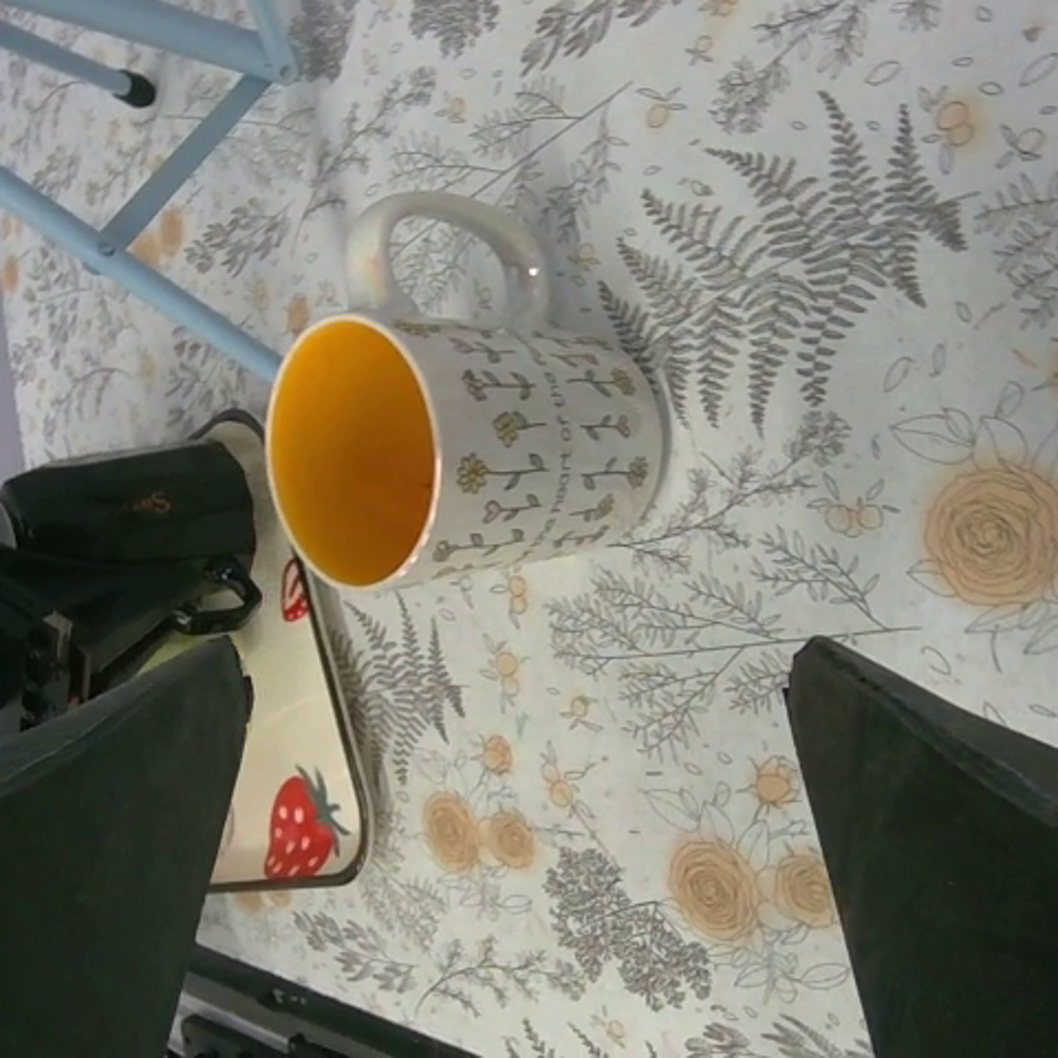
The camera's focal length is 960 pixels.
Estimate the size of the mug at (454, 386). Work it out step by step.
True size ≈ 12.5 cm
Edges: (417, 193), (489, 566)
Size in pixels = √((489 − 417)² + (566 − 193)²) = 380 px
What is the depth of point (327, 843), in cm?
52.6
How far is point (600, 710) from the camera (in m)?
0.39
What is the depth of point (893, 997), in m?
0.11
